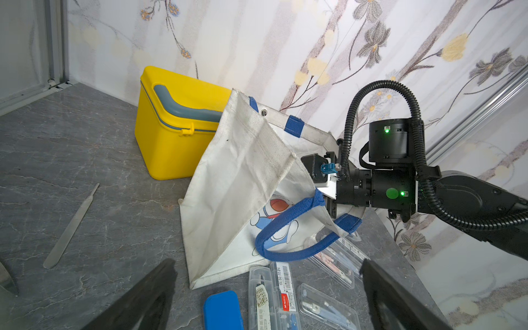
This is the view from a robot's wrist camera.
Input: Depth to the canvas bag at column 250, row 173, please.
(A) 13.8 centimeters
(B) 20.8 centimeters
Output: B
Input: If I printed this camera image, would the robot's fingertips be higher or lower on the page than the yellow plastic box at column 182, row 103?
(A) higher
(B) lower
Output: B
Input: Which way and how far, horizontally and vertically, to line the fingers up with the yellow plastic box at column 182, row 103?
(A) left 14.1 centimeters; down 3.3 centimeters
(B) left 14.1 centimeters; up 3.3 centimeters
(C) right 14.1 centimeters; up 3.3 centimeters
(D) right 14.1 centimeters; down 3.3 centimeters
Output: B
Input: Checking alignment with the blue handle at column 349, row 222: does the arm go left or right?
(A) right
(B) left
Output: A
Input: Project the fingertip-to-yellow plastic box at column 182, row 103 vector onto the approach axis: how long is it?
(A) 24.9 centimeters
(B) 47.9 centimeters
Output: A
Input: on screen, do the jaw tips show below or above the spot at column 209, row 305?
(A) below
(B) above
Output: B
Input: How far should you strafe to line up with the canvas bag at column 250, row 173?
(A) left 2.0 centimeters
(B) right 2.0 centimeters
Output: A
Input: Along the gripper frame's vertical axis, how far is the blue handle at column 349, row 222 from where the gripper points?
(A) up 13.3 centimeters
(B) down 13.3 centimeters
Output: B
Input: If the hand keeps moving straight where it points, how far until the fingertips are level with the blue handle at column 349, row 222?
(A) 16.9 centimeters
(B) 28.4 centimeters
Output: A
